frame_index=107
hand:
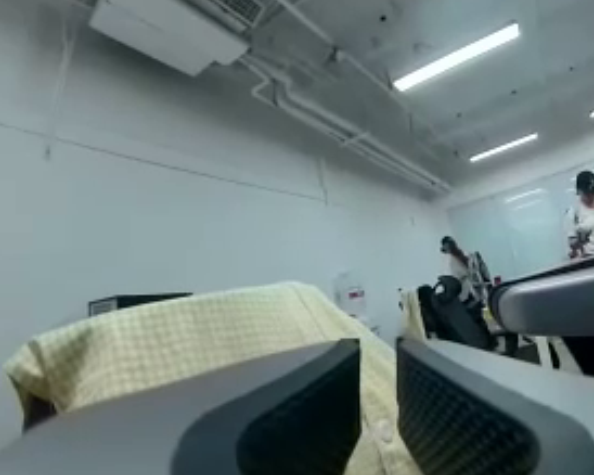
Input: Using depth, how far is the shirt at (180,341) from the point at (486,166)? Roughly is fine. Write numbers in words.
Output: Twenty-two feet.
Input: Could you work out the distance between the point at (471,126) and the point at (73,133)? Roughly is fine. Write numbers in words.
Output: Nineteen feet.
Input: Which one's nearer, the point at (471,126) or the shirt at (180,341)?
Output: The shirt at (180,341).
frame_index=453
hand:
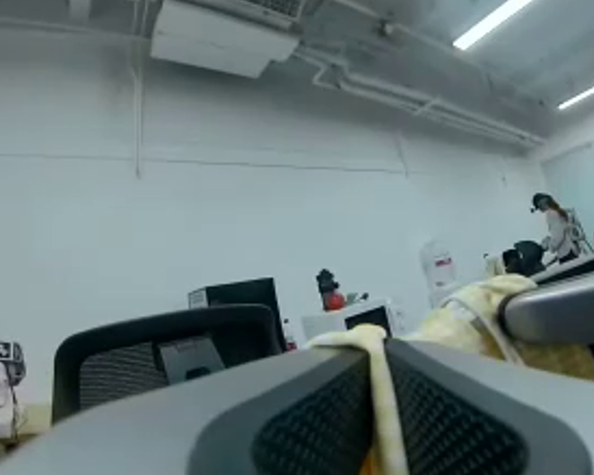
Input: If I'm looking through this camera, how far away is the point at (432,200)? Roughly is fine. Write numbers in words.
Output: Twelve feet.
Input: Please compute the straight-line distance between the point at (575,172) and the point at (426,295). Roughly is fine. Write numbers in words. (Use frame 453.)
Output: Fourteen feet.
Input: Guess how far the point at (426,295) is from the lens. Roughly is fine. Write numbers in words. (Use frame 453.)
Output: Ten feet.
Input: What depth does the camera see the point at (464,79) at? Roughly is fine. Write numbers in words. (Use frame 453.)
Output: Thirteen feet.
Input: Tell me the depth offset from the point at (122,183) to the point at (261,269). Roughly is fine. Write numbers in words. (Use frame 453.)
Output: One foot.
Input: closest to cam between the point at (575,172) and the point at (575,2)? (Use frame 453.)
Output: The point at (575,2).
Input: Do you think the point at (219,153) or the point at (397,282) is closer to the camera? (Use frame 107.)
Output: The point at (219,153).
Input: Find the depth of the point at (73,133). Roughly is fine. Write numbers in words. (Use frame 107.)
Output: Six feet.
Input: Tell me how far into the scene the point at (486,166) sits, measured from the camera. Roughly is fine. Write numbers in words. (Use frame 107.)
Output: Eighteen feet.
